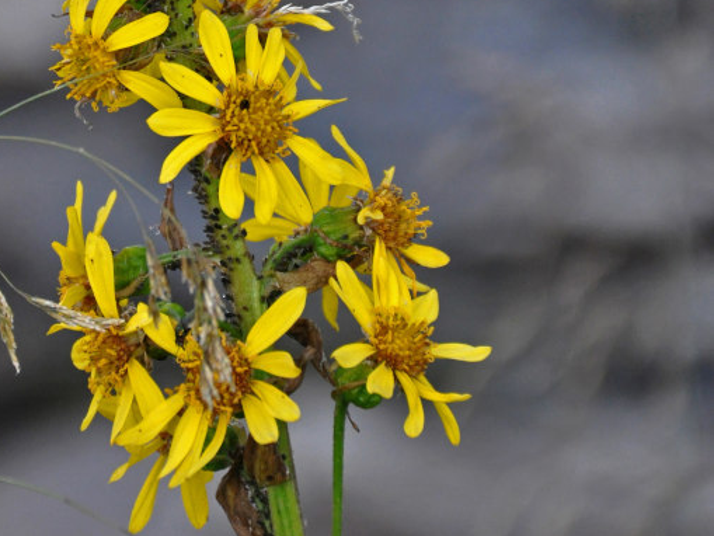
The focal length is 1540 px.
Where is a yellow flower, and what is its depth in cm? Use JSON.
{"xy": [241, 121], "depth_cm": 21.6}
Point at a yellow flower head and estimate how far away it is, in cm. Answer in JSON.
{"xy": [112, 344], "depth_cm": 22.3}
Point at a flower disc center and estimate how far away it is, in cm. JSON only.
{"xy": [254, 118], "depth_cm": 21.6}
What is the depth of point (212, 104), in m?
0.218
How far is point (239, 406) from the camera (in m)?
0.212
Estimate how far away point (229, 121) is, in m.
0.217
